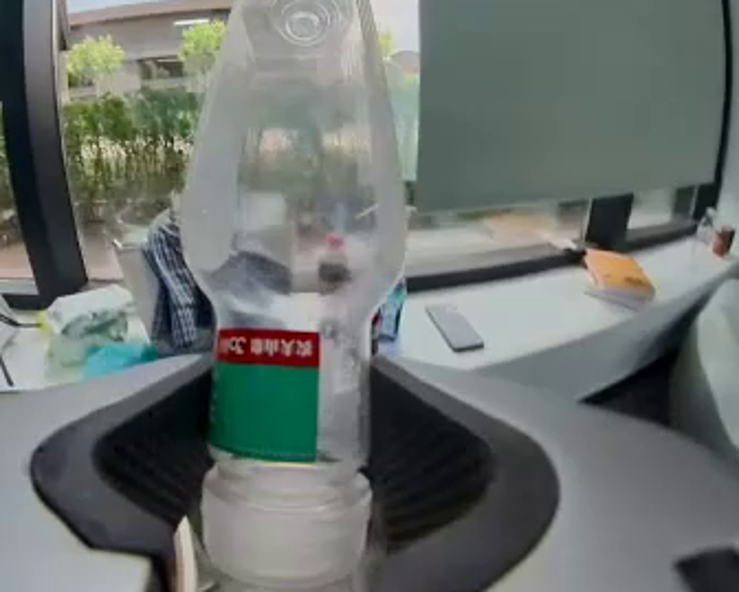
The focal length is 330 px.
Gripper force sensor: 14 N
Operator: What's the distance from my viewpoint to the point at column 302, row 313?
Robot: Looks like 8.5 centimetres.
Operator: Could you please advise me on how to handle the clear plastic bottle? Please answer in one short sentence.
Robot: Please grip it gently, as thin plastic can crumple under too much force.
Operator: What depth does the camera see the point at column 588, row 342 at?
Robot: That's 78.7 centimetres.
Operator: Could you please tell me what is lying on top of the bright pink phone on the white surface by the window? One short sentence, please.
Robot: The phone by the window is actually dark grey rather than bright pink, and nothing appears to be lying on it.
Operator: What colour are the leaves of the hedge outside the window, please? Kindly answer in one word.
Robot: Green
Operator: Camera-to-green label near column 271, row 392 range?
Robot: It's roughly 8.3 centimetres from the lens.
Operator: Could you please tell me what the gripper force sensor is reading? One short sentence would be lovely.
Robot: The gripper force sensor is reading 14 N.
